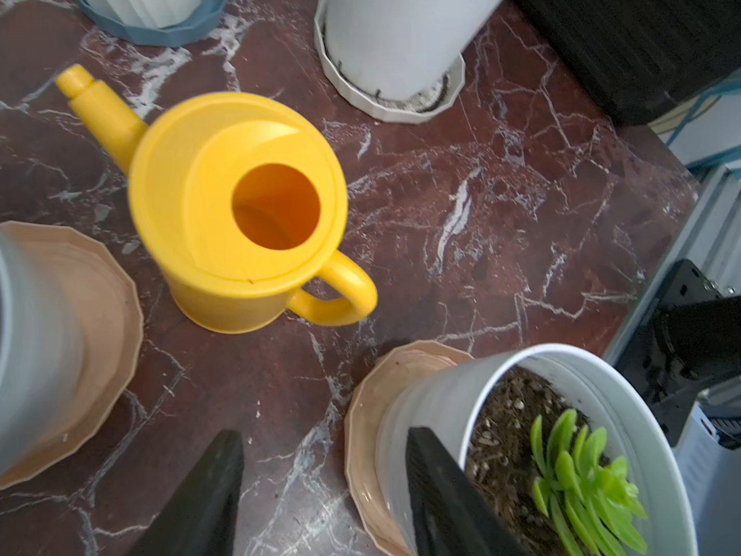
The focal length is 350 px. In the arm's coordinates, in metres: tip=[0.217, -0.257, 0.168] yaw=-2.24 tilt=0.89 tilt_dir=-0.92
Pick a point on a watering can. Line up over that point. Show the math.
Watering can: at (236, 179)
Spot straight below the gripper: (255, 414)
Offset right in the image ≈ -0.029 m
Offset up in the image ≈ 0.094 m
Image right, in the arm's axes = (cos(yaw), sin(yaw)) = (cos(-2.24), sin(-2.24)) = (-0.620, -0.784)
Image up, in the arm's axes = (-sin(yaw), cos(yaw)) = (0.784, -0.620)
Move = offset right × image right + offset up × image up = -0.029 × (-0.620, -0.784) + 0.094 × (0.784, -0.620) = (0.092, -0.036) m
Target = tip + move = (0.217, -0.257) + (0.092, -0.036) = (0.309, -0.293) m
Length of the move = √(0.092² + (-0.036)²) = 0.099 m
Lined up already (within 0.02 m)? 0.099 ≥ 0.02, so no
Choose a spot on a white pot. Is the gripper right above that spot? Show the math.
White pot: at (440, 403)
Spot straight below the gripper: (255, 414)
Offset right in the image ≈ 0.081 m
Offset up in the image ≈ 0.007 m
Image right, in the arm's axes = (cos(yaw), sin(yaw)) = (cos(-2.24), sin(-2.24)) = (-0.620, -0.784)
Image up, in the arm's axes = (-sin(yaw), cos(yaw)) = (0.784, -0.620)
Move = offset right × image right + offset up × image up = 0.081 × (-0.620, -0.784) + 0.007 × (0.784, -0.620) = (-0.045, -0.068) m
Target = tip + move = (0.217, -0.257) + (-0.045, -0.068) = (0.172, -0.325) m
Length of the move = √((-0.045)² + (-0.068)²) = 0.082 m
Lined up (within 0.02 m)? 0.082 ≥ 0.02, so no
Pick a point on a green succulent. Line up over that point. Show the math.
Green succulent: at (581, 491)
Spot straight below the gripper: (255, 414)
Offset right in the image ≈ 0.142 m
Offset up in the image ≈ -0.029 m
Image right, in the arm's axes = (cos(yaw), sin(yaw)) = (cos(-2.24), sin(-2.24)) = (-0.620, -0.784)
Image up, in the arm's axes = (-sin(yaw), cos(yaw)) = (0.784, -0.620)
Move = offset right × image right + offset up × image up = 0.142 × (-0.620, -0.784) + (-0.029) × (0.784, -0.620) = (-0.111, -0.093) m
Target = tip + move = (0.217, -0.257) + (-0.111, -0.093) = (0.106, -0.350) m
Length of the move = √((-0.111)² + (-0.093)²) = 0.145 m
Lined up already (within 0.02 m)? 0.145 ≥ 0.02, so no
